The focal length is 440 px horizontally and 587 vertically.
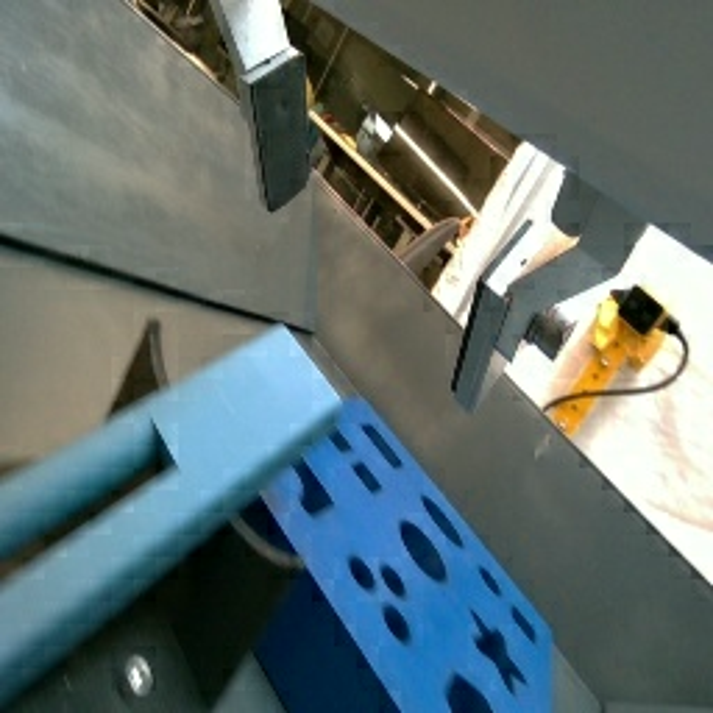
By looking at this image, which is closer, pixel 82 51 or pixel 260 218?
pixel 82 51

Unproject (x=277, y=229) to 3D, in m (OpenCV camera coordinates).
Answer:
(-0.097, -0.130, 0.595)

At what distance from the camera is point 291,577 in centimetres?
17.1

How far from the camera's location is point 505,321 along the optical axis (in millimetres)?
108

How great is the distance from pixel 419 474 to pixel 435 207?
2.678m

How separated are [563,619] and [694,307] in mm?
346

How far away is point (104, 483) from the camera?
168mm

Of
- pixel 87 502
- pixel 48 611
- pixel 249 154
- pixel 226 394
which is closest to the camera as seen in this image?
pixel 48 611

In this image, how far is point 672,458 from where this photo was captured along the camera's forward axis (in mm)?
551

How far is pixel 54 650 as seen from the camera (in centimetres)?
13.8

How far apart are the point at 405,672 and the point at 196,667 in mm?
97

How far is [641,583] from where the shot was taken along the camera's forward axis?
47.2 cm

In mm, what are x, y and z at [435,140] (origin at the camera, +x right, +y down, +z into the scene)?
(600, -1109, 2965)

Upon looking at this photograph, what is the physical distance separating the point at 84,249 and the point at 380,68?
382.5 centimetres

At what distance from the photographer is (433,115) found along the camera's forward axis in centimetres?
299.1

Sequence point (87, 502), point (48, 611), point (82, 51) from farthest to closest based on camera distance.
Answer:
point (82, 51), point (87, 502), point (48, 611)

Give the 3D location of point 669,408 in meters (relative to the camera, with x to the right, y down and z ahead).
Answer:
(0.417, 0.050, 0.557)

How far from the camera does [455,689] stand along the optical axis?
0.238 metres

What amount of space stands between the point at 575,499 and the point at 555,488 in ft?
0.074

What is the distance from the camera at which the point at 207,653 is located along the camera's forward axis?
0.184 metres

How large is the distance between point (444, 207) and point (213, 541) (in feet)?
9.493

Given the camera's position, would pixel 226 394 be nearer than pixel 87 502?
No

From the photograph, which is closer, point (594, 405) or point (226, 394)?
point (226, 394)
